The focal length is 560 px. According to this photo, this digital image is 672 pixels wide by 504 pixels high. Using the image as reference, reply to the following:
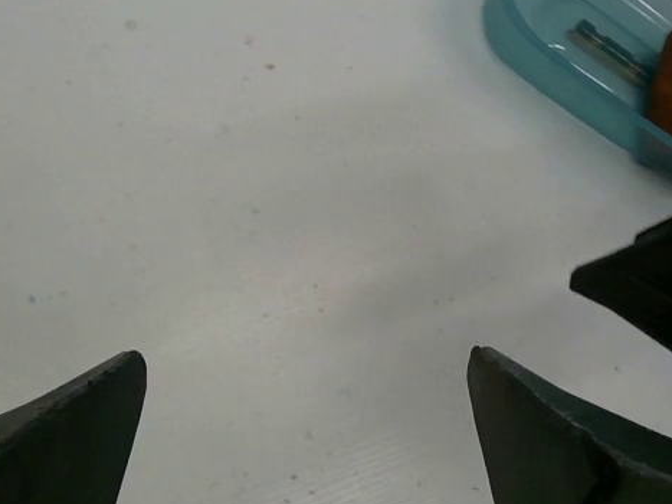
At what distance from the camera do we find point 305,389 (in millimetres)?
391

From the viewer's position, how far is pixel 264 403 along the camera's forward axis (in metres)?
0.38

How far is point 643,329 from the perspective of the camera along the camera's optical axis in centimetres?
27.9

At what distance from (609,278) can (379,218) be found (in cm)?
19.5

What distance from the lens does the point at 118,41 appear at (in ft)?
1.36

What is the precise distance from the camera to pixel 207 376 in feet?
1.22

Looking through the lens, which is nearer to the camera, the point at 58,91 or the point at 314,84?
the point at 58,91

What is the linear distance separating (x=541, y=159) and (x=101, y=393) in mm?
491

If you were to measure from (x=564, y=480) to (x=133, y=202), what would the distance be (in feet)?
1.16

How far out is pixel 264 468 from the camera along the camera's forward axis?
36.7cm

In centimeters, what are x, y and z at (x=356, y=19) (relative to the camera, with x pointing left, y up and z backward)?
(-1.8, 20.5, -49.8)

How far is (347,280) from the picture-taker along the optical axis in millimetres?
426

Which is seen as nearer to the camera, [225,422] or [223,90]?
[225,422]

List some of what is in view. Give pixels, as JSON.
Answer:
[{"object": "blue bin", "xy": [546, 29]}]

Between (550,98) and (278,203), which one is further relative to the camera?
(550,98)

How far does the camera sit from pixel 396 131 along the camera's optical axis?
47.8cm

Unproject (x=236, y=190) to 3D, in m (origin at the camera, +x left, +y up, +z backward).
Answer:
(0.073, 0.045, -0.415)

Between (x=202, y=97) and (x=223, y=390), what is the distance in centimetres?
21.8
